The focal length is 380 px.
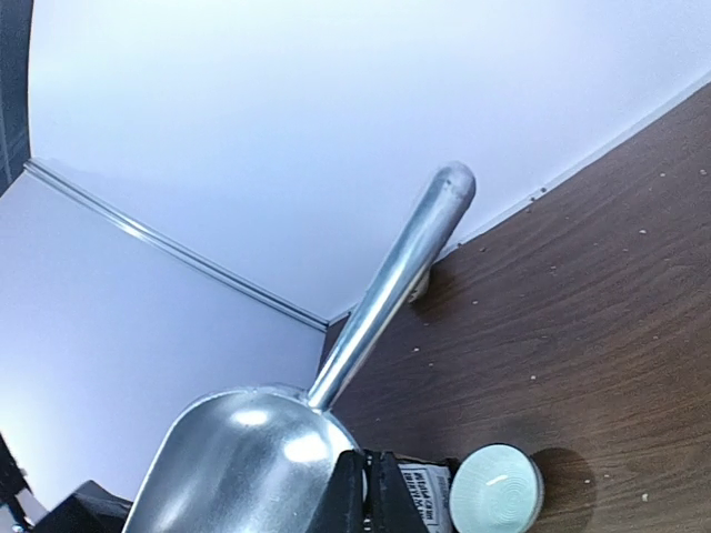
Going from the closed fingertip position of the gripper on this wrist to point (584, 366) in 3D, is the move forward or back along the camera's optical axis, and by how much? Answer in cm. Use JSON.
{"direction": "forward", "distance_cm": 27.1}

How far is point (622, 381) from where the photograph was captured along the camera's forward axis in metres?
0.314

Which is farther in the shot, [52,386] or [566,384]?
[52,386]

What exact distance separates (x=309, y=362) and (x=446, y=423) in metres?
0.540

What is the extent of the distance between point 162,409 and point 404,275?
0.827 metres

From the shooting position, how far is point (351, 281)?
87.0 centimetres

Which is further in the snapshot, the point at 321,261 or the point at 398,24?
the point at 321,261

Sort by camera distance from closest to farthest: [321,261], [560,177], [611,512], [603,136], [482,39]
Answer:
[611,512], [482,39], [603,136], [560,177], [321,261]

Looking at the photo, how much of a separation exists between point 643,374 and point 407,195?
0.472 metres

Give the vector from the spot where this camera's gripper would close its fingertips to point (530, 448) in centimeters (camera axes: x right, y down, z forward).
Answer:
(19.2, 15.6, 27.5)

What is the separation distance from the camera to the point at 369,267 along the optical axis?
0.819m

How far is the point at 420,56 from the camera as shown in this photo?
45.9 centimetres

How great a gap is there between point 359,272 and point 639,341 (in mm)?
607

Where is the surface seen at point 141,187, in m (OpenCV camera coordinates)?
(-0.498, -0.175, 0.746)

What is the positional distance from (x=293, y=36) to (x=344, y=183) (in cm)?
27.6

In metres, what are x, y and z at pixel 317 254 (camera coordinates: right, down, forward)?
(-0.096, -0.020, 0.823)

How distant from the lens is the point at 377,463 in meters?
0.081

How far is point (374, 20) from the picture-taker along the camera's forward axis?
429mm

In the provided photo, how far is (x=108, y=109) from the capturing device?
0.591 metres

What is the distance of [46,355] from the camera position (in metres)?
0.589

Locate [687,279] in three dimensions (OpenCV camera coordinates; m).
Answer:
(0.345, 0.016, 0.295)

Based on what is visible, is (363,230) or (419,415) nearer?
(419,415)

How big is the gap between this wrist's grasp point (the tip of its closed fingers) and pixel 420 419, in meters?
0.496

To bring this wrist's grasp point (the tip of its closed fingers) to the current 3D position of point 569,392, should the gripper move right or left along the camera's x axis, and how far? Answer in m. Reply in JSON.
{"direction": "right", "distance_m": 0.233}

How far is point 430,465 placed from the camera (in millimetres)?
416

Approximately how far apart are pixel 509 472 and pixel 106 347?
0.797 meters

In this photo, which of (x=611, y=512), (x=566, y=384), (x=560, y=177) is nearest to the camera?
(x=611, y=512)
